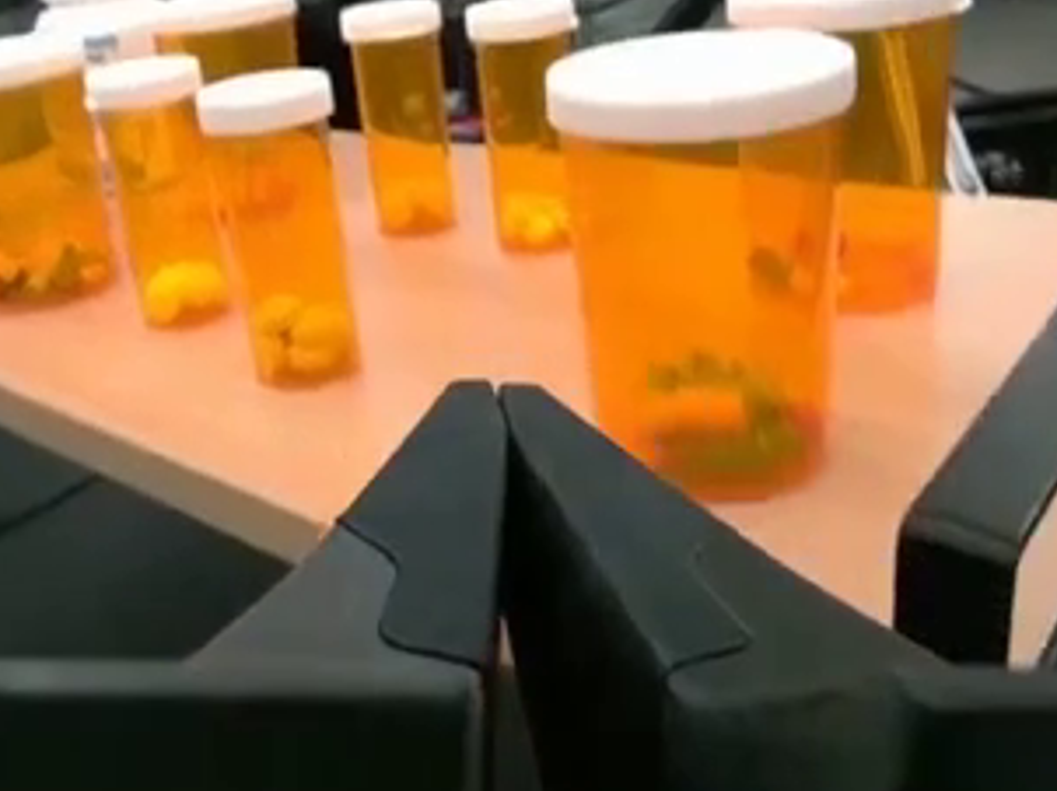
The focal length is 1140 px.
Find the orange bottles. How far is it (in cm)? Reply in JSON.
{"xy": [698, 260], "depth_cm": 16.5}
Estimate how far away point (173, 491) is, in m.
0.218
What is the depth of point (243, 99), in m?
0.219
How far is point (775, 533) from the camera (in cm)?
16.9
